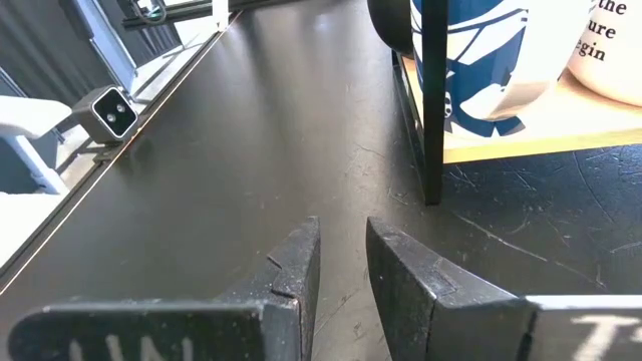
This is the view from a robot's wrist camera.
1. Give the two-axis move, ignoring depth, that centers the gripper on the blue-and-white mug.
right: 2.9 inches, up: 2.6 inches
2. How far is it, along the gripper's heading, from the fingertips to the blue-and-white mug?
about 2.3 inches
